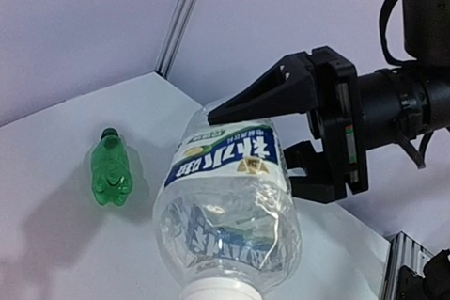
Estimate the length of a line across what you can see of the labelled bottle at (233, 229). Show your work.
Physical size ≈ 6.3 cm
Endpoints: (159, 246), (296, 216)
Size in the image = sqrt((296 - 159)^2 + (246 - 216)^2) = 140 px
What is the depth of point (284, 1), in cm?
61.7
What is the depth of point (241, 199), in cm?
13.5
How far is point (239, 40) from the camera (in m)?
0.693
